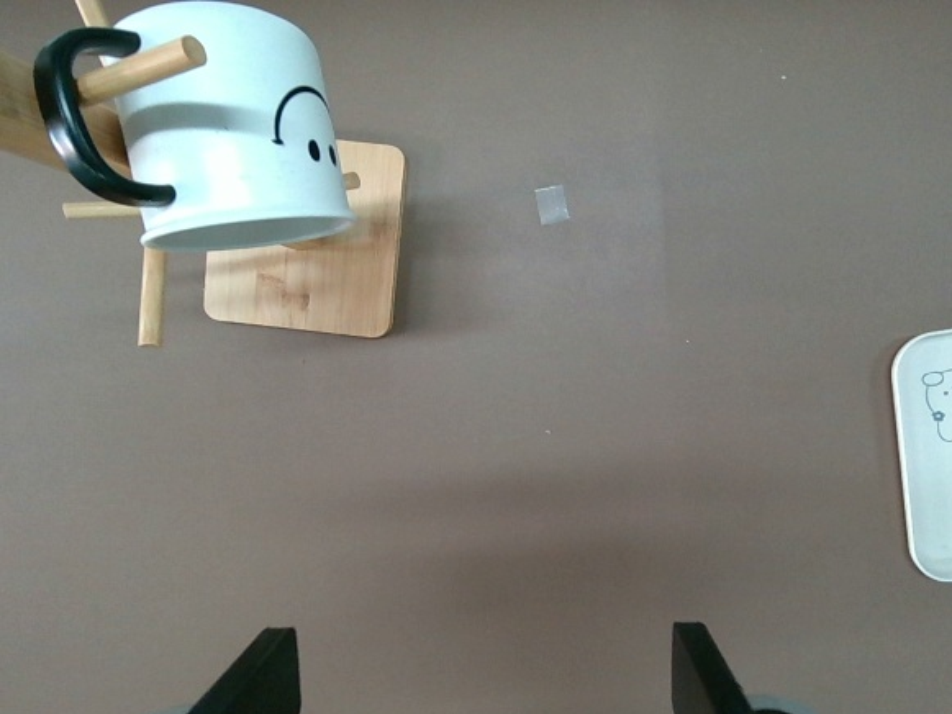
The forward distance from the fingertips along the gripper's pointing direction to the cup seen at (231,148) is 4.1 inches.
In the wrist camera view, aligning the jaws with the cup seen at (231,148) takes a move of 4.4 inches left and 6.1 inches up.
